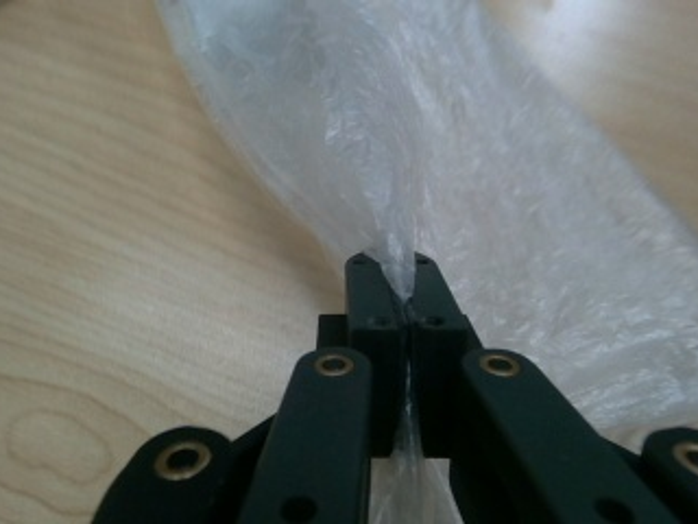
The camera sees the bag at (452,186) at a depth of fourteen centimetres.
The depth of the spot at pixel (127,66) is seventeen centimetres.
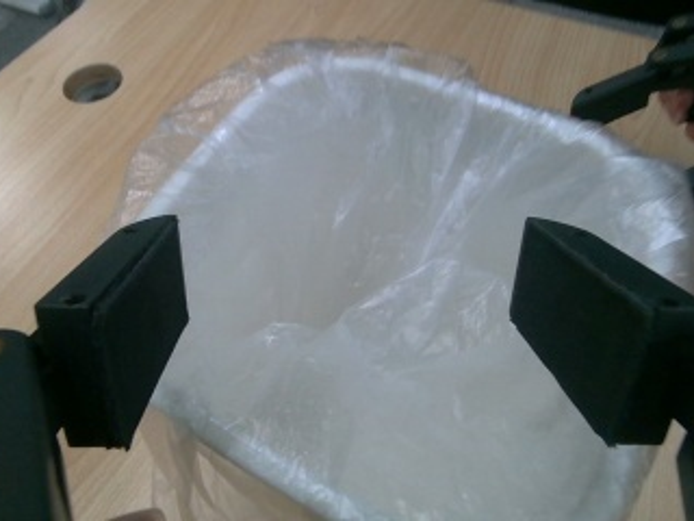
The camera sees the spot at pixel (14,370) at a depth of six centimetres.
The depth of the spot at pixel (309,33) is forty-two centimetres.
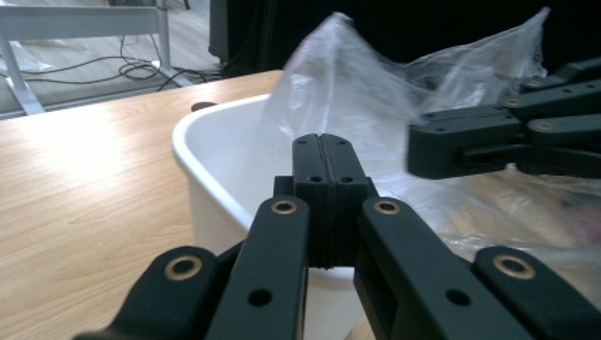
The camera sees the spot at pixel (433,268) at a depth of six centimetres.
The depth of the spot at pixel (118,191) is thirty-one centimetres.
